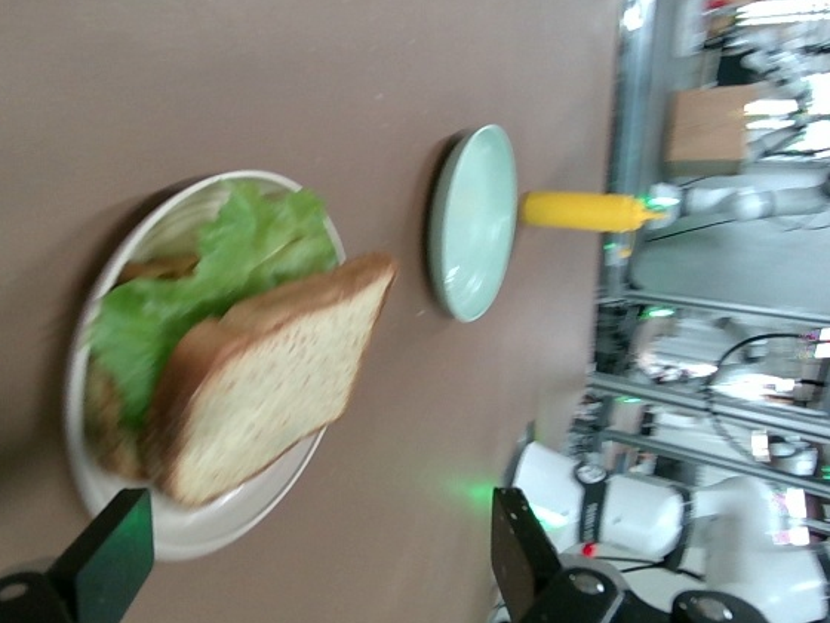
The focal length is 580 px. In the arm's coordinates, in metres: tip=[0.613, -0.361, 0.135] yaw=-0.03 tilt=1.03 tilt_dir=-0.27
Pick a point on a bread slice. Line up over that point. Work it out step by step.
Bread slice: pixel (255, 378)
Where the gripper would land: (36, 382)
Error right in the image ≈ 0.059 m
Error up in the image ≈ -0.007 m
Image right, in the arm's axes = (cos(yaw), sin(yaw)) = (cos(-0.03), sin(-0.03)) = (1.000, -0.030)
Image up, in the arm's axes = (-sin(yaw), cos(yaw)) = (0.030, 1.000)
Move = error right × image right + error up × image up = 0.059 × (1.000, -0.030) + (-0.007) × (0.030, 1.000) = (0.059, -0.009) m
New position = tip + move = (0.613, -0.361) + (0.059, -0.009) = (0.672, -0.370) m
Distance to move = √(0.059² + (-0.009)²) = 0.060 m
Lined up to begin with (within 0.02 m)? 0.060 ≥ 0.02, so no
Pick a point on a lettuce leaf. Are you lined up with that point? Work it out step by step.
Lettuce leaf: pixel (264, 242)
Where the gripper would land: (36, 382)
Error right in the image ≈ 0.106 m
Error up in the image ≈ 0.042 m
Image right, in the arm's axes = (cos(yaw), sin(yaw)) = (cos(-0.03), sin(-0.03)) = (1.000, -0.030)
Image up, in the arm's axes = (-sin(yaw), cos(yaw)) = (0.030, 1.000)
Move = error right × image right + error up × image up = 0.106 × (1.000, -0.030) + 0.042 × (0.030, 1.000) = (0.107, 0.039) m
New position = tip + move = (0.613, -0.361) + (0.107, 0.039) = (0.720, -0.322) m
Distance to move = √(0.107² + 0.039²) = 0.114 m
Lined up (within 0.02 m)? 0.114 ≥ 0.02, so no
